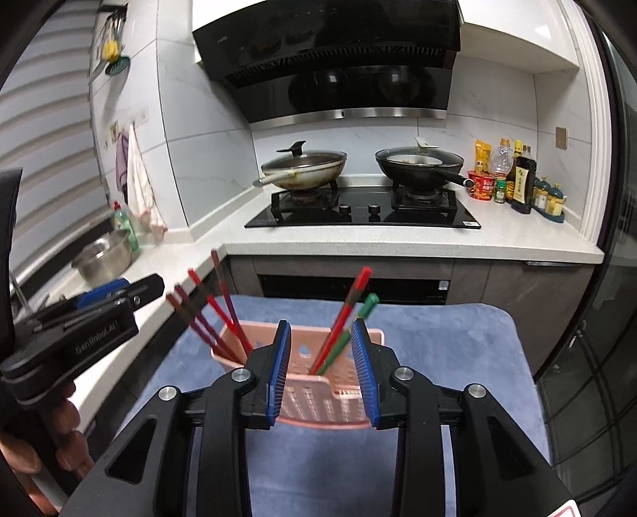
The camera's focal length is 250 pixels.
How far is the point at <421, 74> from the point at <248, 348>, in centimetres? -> Around 100.7 cm.
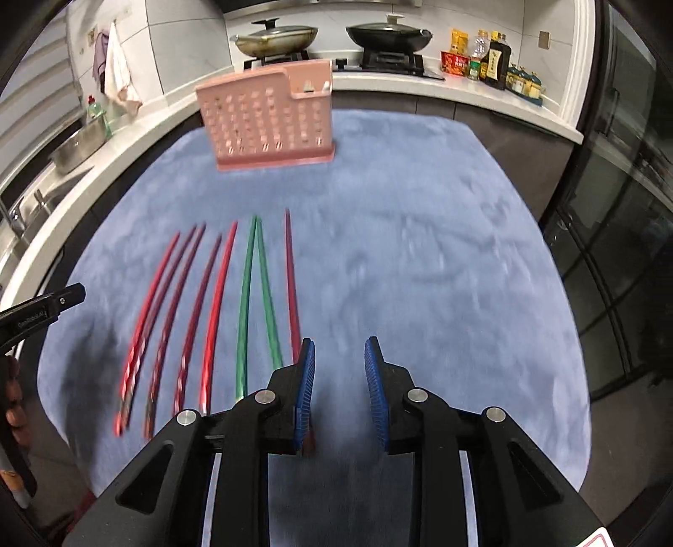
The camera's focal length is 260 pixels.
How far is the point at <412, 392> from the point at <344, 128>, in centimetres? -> Around 46.5 cm.
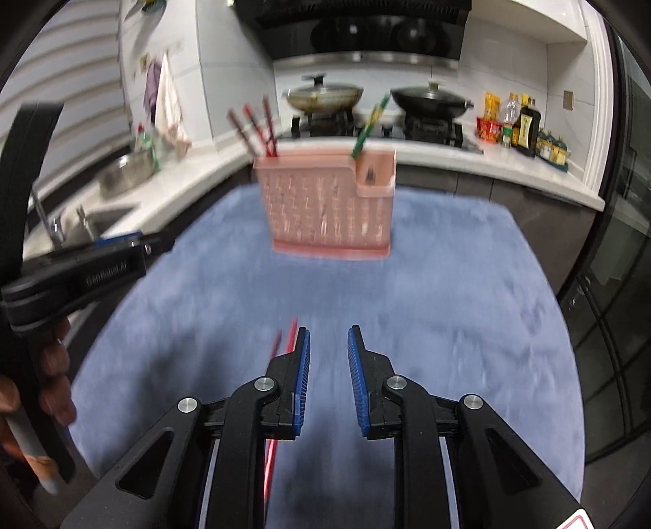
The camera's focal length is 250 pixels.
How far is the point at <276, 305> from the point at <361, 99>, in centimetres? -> Around 116.3 cm.
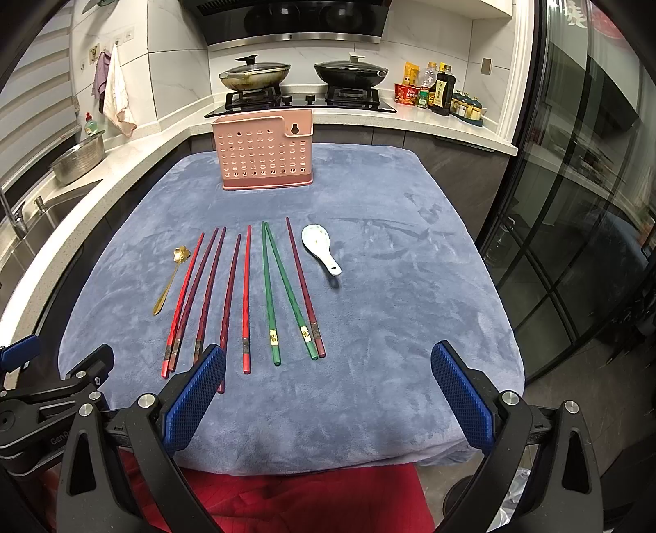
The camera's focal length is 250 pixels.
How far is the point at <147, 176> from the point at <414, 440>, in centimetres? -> Around 82.0 cm.
